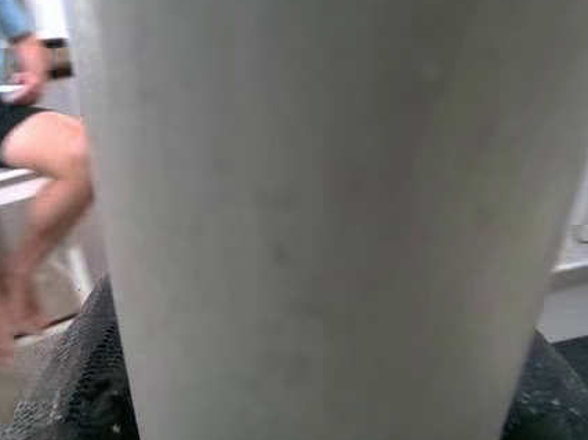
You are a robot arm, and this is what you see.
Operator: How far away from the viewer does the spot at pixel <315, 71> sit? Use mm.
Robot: The camera is 44 millimetres from the spot at pixel <315, 71>.
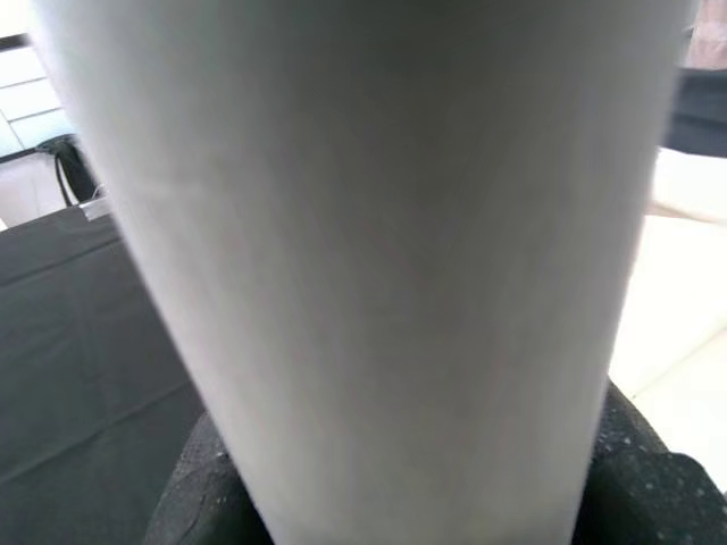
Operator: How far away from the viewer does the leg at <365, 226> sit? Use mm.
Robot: The camera is 45 millimetres from the leg at <365, 226>.
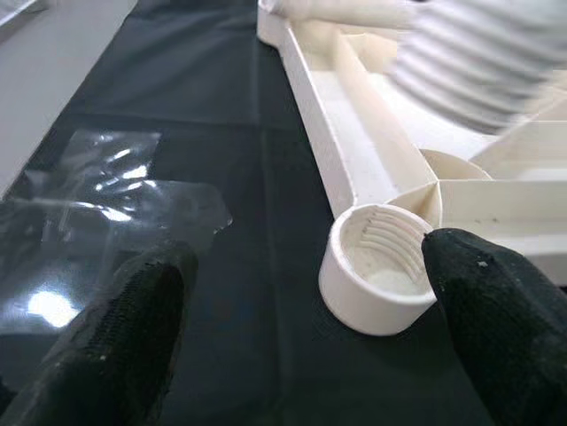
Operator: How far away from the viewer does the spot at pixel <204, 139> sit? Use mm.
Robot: The camera is 330 millimetres from the spot at pixel <204, 139>.
